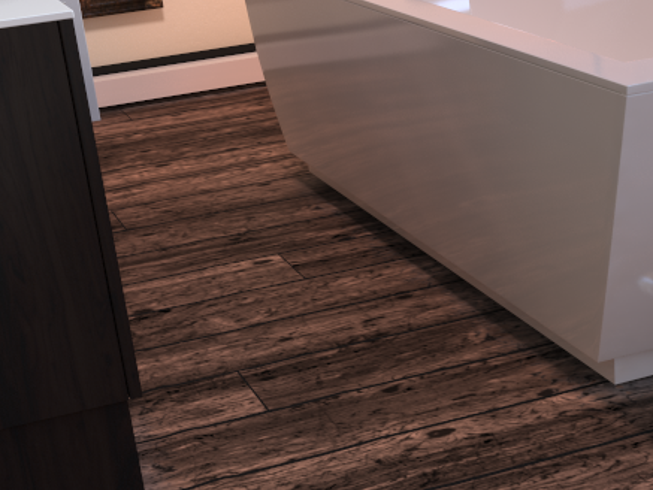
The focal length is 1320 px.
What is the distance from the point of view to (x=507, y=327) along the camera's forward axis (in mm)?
2835

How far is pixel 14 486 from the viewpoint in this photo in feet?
7.22

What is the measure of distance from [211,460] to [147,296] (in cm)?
87

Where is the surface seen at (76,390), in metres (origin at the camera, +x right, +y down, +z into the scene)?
(-0.41, 0.24, 2.16)

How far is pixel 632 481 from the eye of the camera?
7.24 feet

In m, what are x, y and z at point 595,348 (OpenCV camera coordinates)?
(0.49, 0.19, 2.41)

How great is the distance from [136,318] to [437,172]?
30.7 inches

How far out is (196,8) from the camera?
5309 mm

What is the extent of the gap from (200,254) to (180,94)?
6.29ft

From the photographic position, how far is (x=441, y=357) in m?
2.72

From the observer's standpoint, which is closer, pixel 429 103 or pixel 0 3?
pixel 0 3

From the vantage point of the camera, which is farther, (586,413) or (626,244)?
(586,413)

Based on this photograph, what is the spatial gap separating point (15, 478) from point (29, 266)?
0.39 m

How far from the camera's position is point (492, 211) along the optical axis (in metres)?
2.65

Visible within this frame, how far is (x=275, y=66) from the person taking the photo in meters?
3.80

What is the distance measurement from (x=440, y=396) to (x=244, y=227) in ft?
3.93

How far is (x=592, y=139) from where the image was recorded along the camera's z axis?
218 cm

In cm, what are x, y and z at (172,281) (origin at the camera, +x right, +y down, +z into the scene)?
(-38, 9, 328)

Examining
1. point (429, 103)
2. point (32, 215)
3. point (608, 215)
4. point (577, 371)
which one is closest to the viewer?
point (32, 215)

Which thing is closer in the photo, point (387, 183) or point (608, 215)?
point (608, 215)

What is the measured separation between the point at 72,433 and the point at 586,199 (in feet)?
3.12

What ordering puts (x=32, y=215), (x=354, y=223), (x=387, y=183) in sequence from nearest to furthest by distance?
(x=32, y=215)
(x=387, y=183)
(x=354, y=223)

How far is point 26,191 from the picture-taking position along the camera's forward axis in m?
2.01
